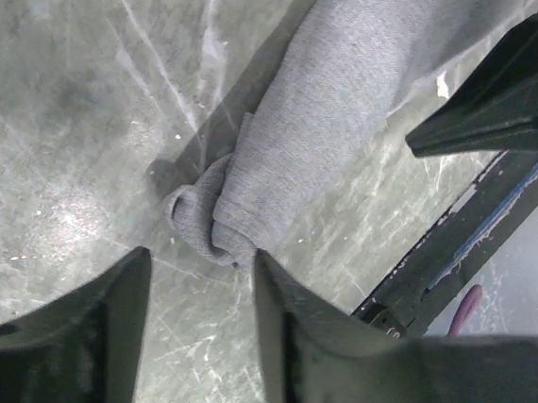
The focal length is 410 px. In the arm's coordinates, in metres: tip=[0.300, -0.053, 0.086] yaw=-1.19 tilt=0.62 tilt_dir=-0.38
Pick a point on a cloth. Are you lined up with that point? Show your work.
Cloth: at (387, 29)
Where the gripper would land, going straight down: (140, 180)
Offset right in the image: about 0.124 m
Offset up in the image: about 0.073 m
Image right, in the arm's axes = (cos(yaw), sin(yaw)) = (cos(-1.19), sin(-1.19)) = (0.372, -0.928)
Image up, in the arm's axes = (-sin(yaw), cos(yaw)) = (0.928, 0.372)
Move = offset right * image right + offset up * image up = 0.124 * (0.372, -0.928) + 0.073 * (0.928, 0.372) = (0.114, -0.088) m
Target = tip + move = (0.300, -0.053) + (0.114, -0.088) = (0.414, -0.141) m
Length of the move = sqrt(0.114^2 + (-0.088)^2) = 0.144 m
Lined up (within 0.02 m)? 0.144 >= 0.02, so no
